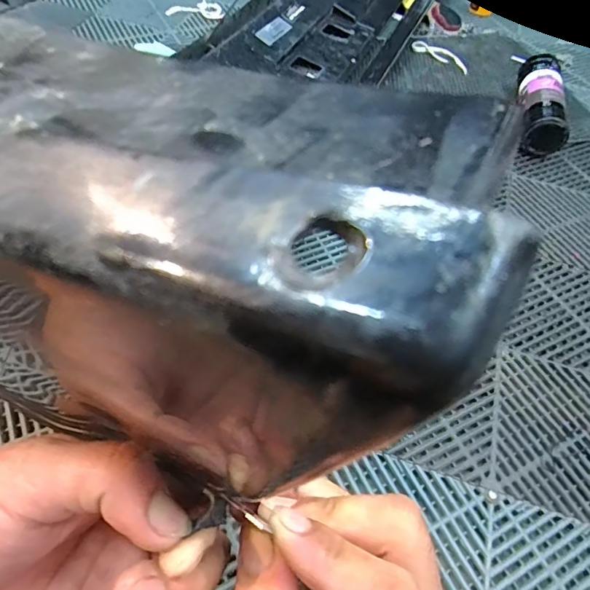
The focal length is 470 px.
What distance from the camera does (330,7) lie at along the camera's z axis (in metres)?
1.118

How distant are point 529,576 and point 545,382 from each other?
0.779ft

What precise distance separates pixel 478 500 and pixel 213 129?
74.3 centimetres

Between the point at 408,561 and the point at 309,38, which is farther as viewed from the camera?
the point at 309,38

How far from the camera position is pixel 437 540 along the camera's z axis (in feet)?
1.629

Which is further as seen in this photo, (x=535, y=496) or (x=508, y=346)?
(x=508, y=346)

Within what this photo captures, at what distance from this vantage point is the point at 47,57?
0.865m

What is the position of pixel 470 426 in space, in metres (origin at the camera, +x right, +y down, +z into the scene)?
(0.217, 0.162, 0.577)

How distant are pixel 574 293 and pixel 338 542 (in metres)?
0.693

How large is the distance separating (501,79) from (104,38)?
87.9cm

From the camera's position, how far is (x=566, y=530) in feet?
1.670

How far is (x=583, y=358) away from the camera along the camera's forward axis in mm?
640

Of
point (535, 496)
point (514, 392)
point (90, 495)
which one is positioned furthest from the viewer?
point (514, 392)

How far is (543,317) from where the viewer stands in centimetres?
68.0

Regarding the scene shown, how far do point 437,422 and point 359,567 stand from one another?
0.449 meters

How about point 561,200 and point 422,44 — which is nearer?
point 561,200

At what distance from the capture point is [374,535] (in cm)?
16.6

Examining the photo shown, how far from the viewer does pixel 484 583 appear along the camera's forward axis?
473 mm

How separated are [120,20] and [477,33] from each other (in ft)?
2.840

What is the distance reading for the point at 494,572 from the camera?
0.479m

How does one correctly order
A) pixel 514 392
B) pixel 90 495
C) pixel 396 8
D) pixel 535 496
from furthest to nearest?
pixel 396 8, pixel 514 392, pixel 535 496, pixel 90 495

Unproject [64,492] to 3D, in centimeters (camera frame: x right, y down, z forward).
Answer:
(-7.0, 6.0, 14.2)

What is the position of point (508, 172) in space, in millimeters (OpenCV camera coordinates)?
(401, -230, 879)
